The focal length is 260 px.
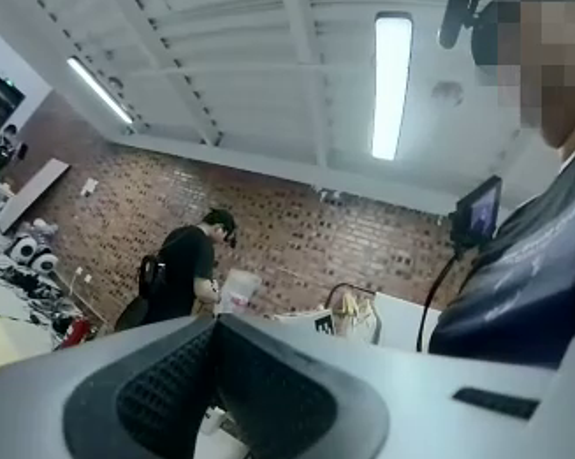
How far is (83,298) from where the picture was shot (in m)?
2.556

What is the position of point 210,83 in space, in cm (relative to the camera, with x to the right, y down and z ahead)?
(-69.9, -141.9, 225.3)

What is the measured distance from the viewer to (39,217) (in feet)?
10.587

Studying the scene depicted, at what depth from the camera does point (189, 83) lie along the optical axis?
91.08 inches

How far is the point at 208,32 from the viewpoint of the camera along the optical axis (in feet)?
5.430

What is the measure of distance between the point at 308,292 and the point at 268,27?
2.062 meters

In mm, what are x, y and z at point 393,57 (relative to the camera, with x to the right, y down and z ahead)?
(560, -803, 1152)

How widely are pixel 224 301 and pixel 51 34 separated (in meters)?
3.493

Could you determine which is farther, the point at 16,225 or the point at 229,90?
the point at 16,225

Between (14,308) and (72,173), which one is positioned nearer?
(14,308)

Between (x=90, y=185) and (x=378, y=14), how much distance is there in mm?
4107

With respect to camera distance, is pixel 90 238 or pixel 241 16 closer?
pixel 241 16

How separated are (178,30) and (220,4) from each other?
0.537m

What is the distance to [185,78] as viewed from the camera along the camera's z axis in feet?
7.372

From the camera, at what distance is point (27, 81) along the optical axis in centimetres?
428.4

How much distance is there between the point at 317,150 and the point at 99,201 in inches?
118.08

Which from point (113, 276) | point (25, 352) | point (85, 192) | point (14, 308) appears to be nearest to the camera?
point (25, 352)

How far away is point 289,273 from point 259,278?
0.857 ft

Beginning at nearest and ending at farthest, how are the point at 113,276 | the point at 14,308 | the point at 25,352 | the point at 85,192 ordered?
1. the point at 25,352
2. the point at 14,308
3. the point at 113,276
4. the point at 85,192

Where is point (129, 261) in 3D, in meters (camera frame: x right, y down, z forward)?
(-1.743, 0.416, 2.660)

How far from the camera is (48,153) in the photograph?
3.914 metres

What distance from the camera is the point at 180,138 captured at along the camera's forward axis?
3273 millimetres

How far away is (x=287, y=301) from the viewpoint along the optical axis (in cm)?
227.6
